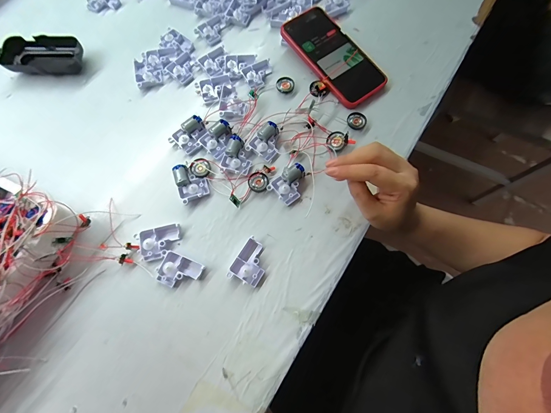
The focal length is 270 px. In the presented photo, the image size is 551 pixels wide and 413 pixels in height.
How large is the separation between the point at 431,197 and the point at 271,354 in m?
1.047

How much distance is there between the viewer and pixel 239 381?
0.281 meters

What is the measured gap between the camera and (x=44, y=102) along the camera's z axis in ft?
1.302

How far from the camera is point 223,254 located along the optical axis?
324mm

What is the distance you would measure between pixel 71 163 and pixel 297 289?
1.112ft

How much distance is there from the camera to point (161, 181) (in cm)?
35.4

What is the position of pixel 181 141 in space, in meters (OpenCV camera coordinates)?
(-0.124, -0.086, 0.362)

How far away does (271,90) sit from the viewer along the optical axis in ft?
1.297

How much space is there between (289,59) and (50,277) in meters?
0.423

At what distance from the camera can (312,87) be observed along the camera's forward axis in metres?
0.391

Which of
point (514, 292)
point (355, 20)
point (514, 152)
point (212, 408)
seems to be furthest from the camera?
point (514, 152)

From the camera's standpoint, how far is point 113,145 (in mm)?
377

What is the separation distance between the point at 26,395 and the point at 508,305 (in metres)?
0.462

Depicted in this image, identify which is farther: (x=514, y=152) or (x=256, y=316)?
(x=514, y=152)

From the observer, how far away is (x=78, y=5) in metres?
0.454

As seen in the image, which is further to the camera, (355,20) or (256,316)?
(355,20)

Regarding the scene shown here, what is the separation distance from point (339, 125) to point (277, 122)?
85 mm

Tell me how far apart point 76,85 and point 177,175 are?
23.4 centimetres

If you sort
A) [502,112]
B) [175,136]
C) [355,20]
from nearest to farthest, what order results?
[175,136] → [355,20] → [502,112]

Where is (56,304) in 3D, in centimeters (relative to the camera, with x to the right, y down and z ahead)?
(-24.2, 10.8, 30.2)

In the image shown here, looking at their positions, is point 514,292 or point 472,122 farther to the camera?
point 472,122

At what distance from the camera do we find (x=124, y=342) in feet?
0.959

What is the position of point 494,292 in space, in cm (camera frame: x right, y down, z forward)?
(19.7, 7.7, 24.6)
